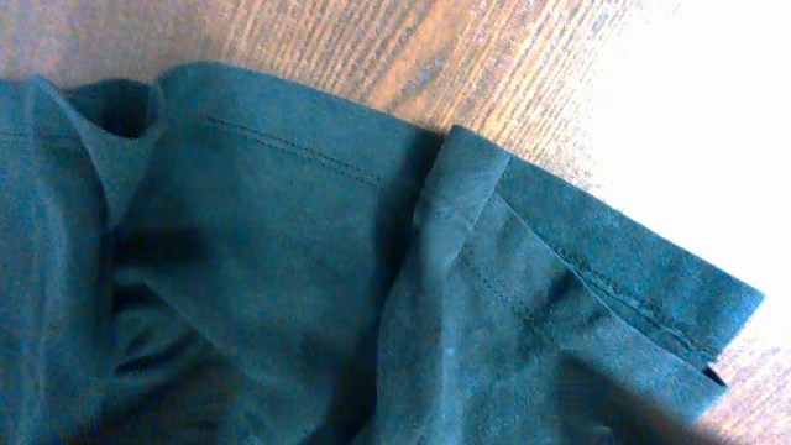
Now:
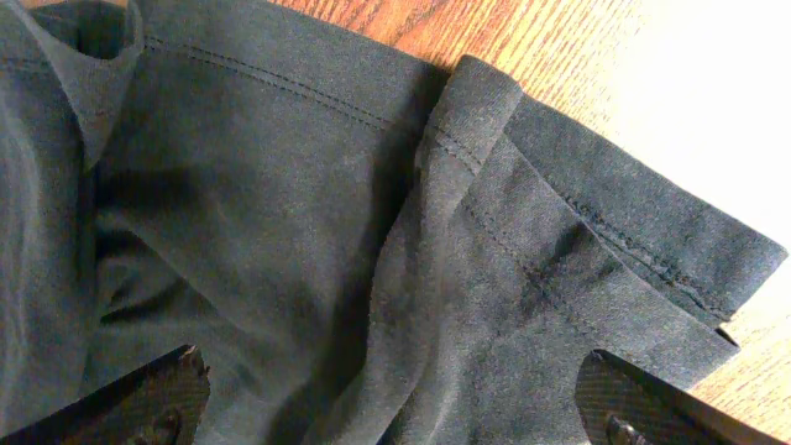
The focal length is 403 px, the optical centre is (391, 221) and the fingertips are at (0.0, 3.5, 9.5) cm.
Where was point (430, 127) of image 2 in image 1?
[427, 191]
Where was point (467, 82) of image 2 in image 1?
[459, 150]
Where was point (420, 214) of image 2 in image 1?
[422, 270]
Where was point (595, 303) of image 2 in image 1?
[586, 347]
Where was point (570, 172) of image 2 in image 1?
[557, 224]
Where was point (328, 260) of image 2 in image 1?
[334, 310]
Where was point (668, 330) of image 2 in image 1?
[657, 372]
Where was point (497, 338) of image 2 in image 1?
[497, 381]
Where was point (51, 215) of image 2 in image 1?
[74, 272]
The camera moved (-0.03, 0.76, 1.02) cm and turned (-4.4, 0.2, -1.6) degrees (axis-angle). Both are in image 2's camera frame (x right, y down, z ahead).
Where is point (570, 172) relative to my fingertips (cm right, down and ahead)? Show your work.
Same point in image 1: (557, 224)
Lens distortion: small
With the camera's turn undone = (557, 224) rotated by (4.4, -0.2, 1.6) degrees = (556, 198)
Shift in y = 198 − 172 = 26 px
Pixels from centre = 198 − 221 = -23 px
Depth = (focal length × move down − pixels from centre × move ahead) / shift = (403 × 0.76 − (-23) × 1.02) / 26 = (306.28 − (-23.46)) / 26 = 329.74 / 26 = 12.7 cm
Right of the camera = (x − centre x) × depth / focal length = (570 − 391) × 12.7 / 403 = 5.6 cm
Down from the camera = (y − centre y) × depth / focal length = (172 − 221) × 12.7 / 403 = -1.5 cm
Offset = (right, down, depth) − fingertips = (5.6, -1.5, 12.7) − (0.0, 3.5, 9.5) = (5.6, -5.0, 3.2) cm
Would the fingertips close on that exact spot? no
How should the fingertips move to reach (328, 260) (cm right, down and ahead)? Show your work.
Same point in image 1: (334, 310)
Lens distortion: small, but the shift is too small to rely on once the turn is undone
Depth ≈ 15.0 cm
Right of the camera = (x − centre x) × depth / focal length = (328 − 391) × 15.0 / 403 = -2.3 cm
Down from the camera = (y − centre y) × depth / focal length = (260 − 221) × 15.0 / 403 = 1.5 cm
Offset = (right, down, depth) − fingertips = (-2.3, 1.5, 15.0) − (0.0, 3.5, 9.5) = (-2.3, -2.0, 5.5) cm
Would the fingertips close on that exact spot? no
